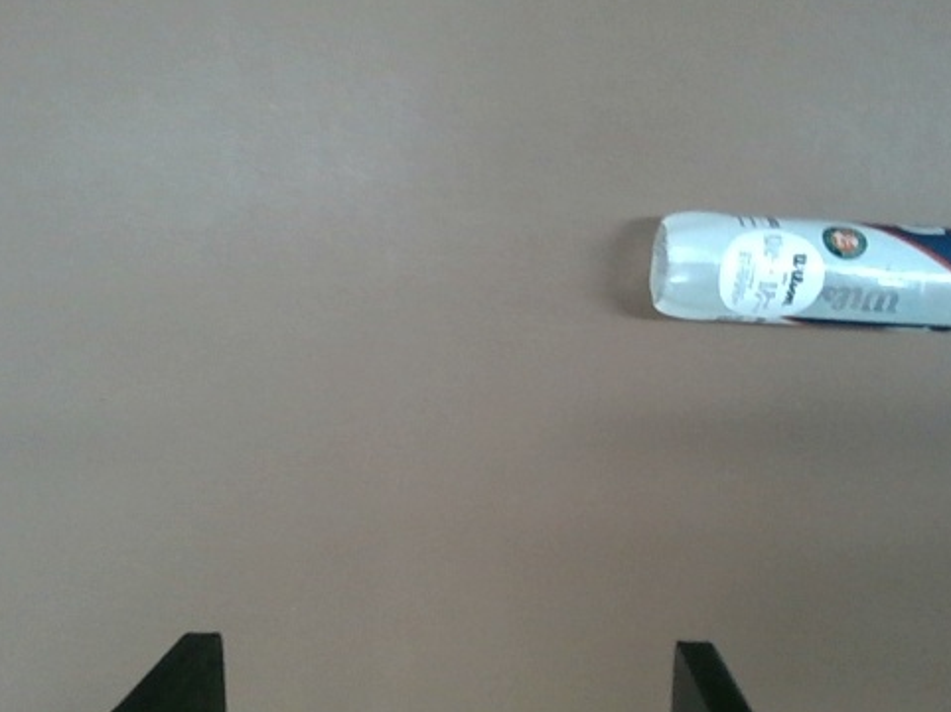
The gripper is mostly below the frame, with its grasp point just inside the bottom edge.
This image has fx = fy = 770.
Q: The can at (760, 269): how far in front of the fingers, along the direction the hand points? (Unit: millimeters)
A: About 354 millimeters.
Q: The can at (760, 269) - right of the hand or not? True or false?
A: True.
